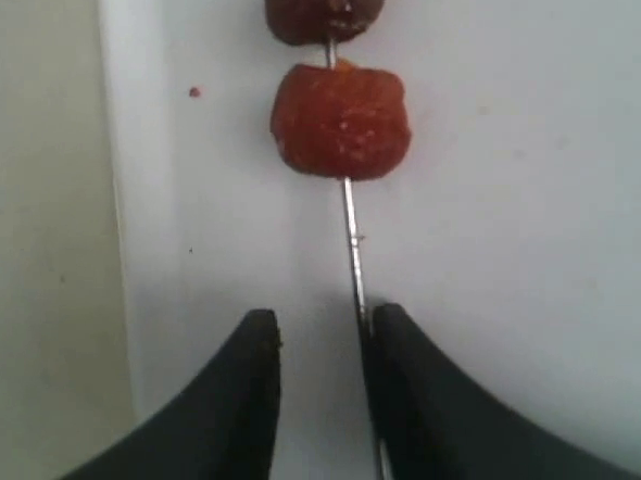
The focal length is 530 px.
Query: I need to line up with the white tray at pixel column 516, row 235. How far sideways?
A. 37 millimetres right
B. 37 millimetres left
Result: A
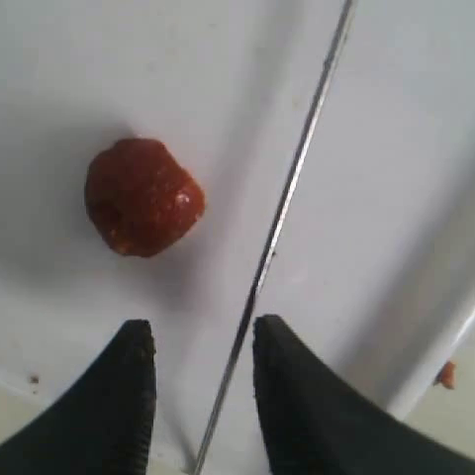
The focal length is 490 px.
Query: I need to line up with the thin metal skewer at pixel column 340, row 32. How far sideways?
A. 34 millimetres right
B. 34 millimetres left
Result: A
